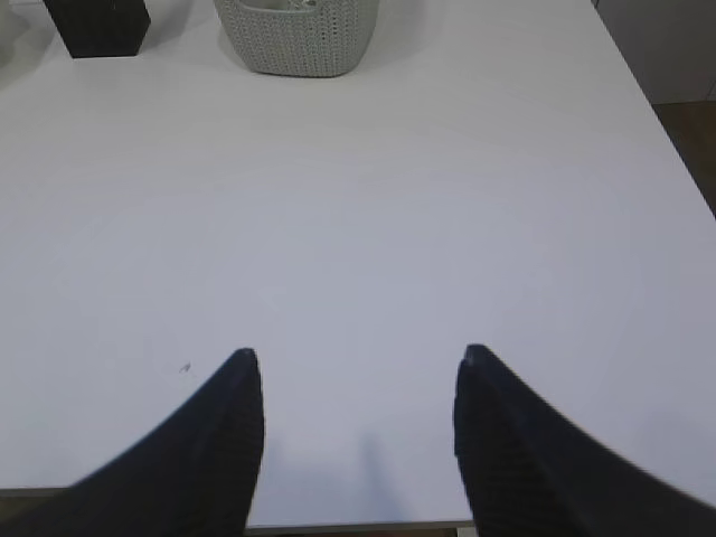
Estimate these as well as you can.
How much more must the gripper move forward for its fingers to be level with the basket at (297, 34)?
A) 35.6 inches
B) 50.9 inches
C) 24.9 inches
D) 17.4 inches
D) 17.4 inches
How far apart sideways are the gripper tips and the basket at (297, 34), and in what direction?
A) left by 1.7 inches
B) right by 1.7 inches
A) left by 1.7 inches
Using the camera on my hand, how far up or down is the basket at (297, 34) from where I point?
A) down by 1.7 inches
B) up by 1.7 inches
B) up by 1.7 inches
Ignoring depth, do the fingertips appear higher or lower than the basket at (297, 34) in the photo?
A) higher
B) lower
B) lower
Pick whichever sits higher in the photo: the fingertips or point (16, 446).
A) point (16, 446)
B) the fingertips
B) the fingertips
